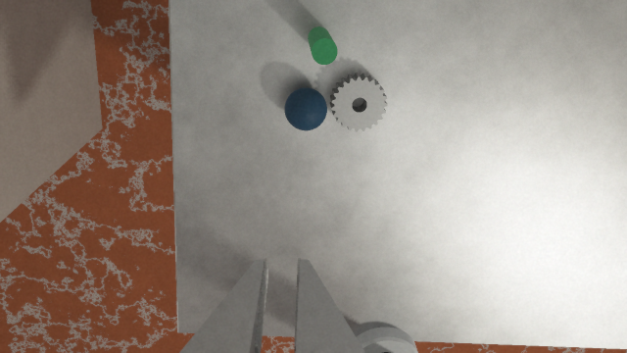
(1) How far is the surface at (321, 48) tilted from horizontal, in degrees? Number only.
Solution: 0
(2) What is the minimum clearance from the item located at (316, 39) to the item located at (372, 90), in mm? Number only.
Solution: 32
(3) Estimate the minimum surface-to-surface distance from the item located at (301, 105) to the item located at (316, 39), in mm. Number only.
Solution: 33
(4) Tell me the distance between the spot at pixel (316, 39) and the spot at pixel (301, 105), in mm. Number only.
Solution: 68
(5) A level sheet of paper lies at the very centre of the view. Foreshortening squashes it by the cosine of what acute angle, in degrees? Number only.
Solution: 25
